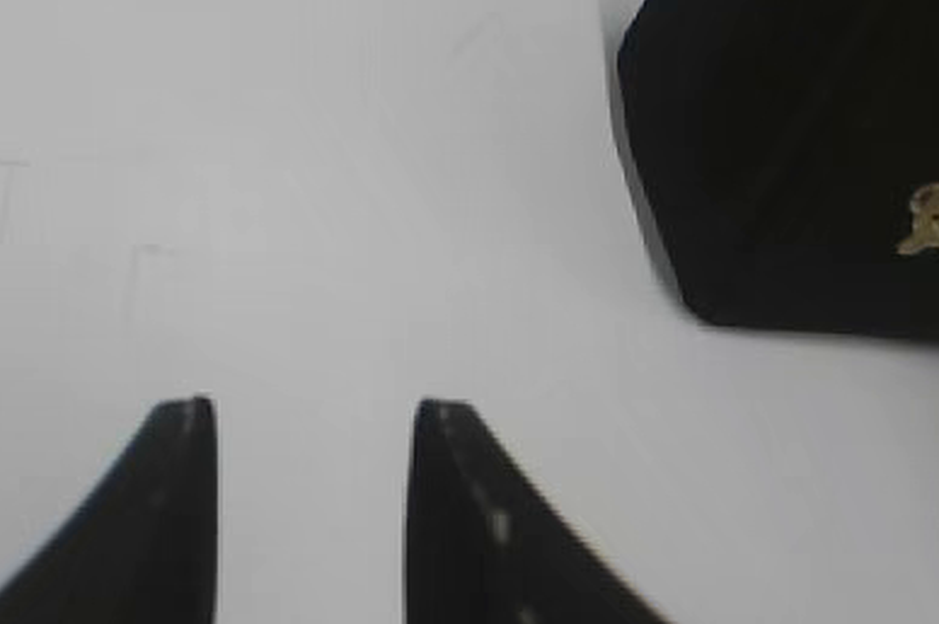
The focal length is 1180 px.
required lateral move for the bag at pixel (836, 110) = right
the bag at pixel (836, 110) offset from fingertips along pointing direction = 20 centimetres
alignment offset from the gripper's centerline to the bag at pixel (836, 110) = right by 14 centimetres / down by 2 centimetres
